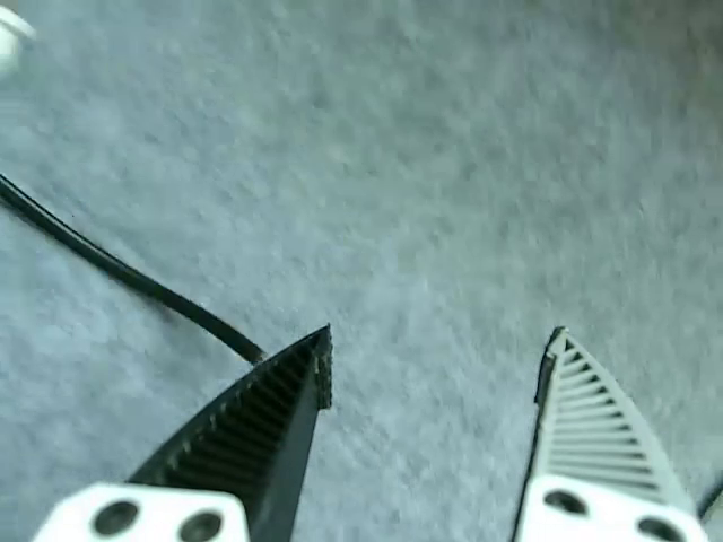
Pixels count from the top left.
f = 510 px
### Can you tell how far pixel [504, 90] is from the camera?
roughly 0.199 m

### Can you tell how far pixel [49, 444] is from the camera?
roughly 0.158 m

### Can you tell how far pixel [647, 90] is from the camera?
roughly 0.216 m

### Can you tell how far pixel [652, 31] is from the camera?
roughly 0.217 m

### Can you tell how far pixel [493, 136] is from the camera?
roughly 0.197 m

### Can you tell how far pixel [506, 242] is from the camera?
roughly 0.198 m

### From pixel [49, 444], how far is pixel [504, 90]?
roughly 0.200 m

